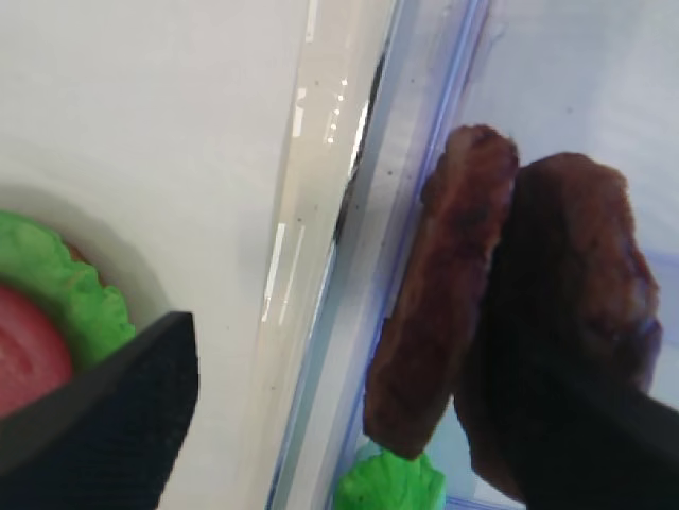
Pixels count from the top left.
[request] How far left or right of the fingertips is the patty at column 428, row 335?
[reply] Right: 0.7 inches.
